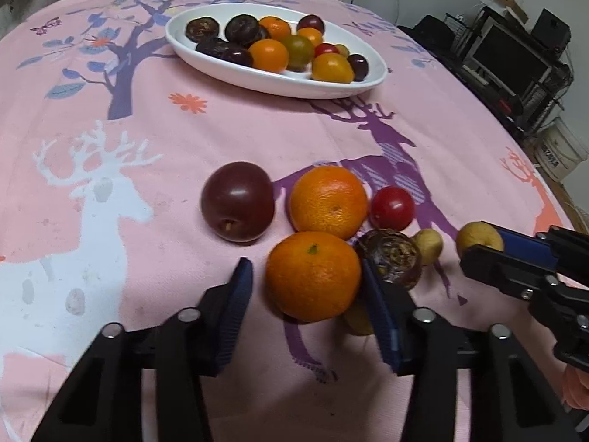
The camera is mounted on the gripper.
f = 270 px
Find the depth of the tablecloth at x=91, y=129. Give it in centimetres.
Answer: 14.7 centimetres
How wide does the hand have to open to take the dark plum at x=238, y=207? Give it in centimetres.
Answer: 3.6 centimetres
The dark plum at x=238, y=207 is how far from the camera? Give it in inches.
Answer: 4.7 inches
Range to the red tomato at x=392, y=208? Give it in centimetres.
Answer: 15.7 centimetres
